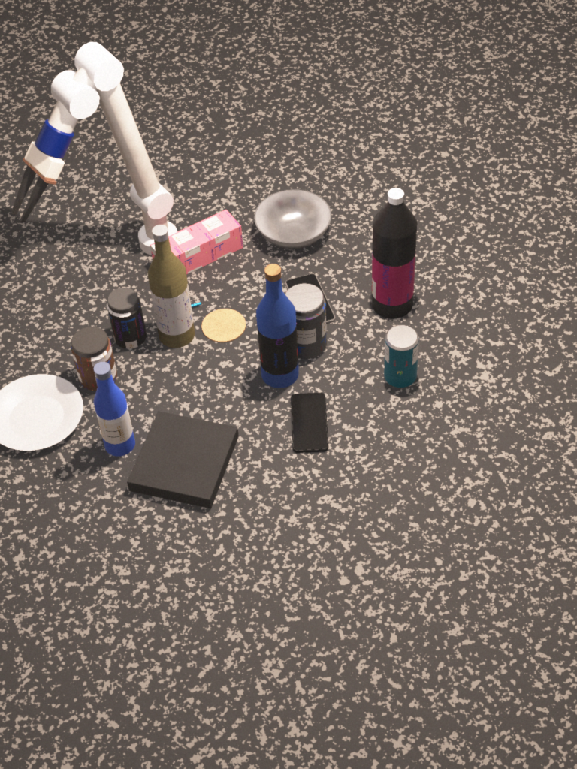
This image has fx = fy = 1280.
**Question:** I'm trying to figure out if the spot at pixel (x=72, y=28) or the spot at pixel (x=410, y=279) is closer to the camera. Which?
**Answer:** The spot at pixel (x=410, y=279)

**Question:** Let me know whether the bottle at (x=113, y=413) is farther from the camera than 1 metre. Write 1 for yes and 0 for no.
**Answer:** 1

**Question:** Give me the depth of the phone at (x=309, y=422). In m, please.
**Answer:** About 2.5 metres

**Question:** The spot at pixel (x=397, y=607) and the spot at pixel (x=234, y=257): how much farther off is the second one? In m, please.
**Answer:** About 0.6 metres

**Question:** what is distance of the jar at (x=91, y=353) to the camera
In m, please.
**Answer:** About 2.5 metres

